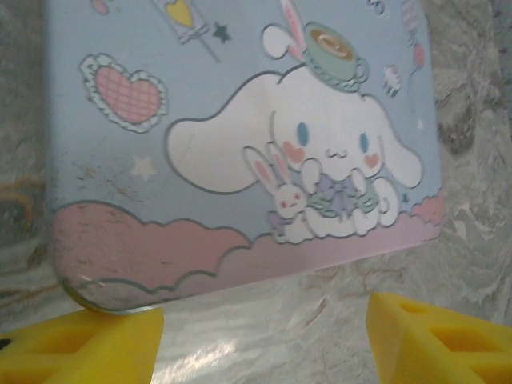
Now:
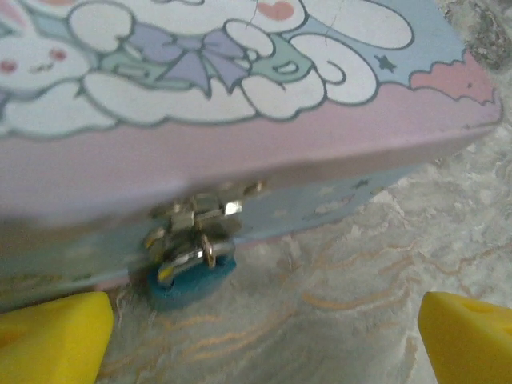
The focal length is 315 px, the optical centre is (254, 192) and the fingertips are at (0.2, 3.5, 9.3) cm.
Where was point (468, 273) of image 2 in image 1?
[370, 277]
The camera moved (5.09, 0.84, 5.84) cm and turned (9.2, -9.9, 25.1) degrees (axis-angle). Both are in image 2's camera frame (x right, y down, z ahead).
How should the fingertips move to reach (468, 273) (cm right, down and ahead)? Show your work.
Same point in image 1: (370, 277)
Lens distortion: small
Corrected for the turn = (370, 277) rotated by (-9.2, 9.9, -25.1) degrees = (484, 264)
Disparity in x = 484 - 468 = 16 px
Pixels from centre = 484 - 254 = 230 px
Depth = (focal length * move right - pixels from centre * move ahead) / disparity = (315 * 5.09 - 230 * 5.84) / 16 = (1603.35 - 1343.2) / 16 = 260.15 / 16 = 16.3 cm
Right of the camera ~ 11.3 cm
Down from the camera ~ 4.2 cm
From the fingertips = (right, down, depth) - fingertips = (11.3, 4.2, 16.3) - (0.2, 3.5, 9.3) = (11.1, 0.7, 7.0) cm
Between the fingers? no
